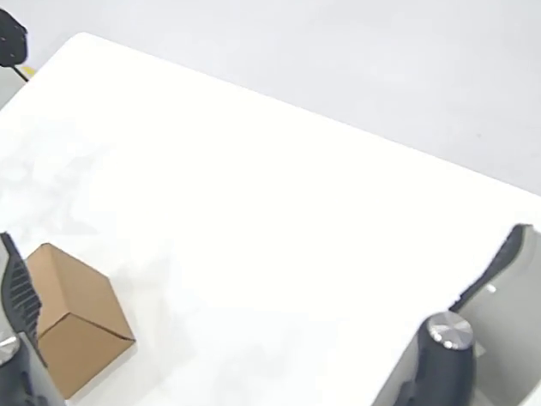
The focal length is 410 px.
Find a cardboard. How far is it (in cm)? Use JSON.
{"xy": [84, 330], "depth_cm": 30.9}
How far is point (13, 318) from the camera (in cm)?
8.9
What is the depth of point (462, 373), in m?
0.072
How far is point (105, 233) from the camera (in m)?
0.434
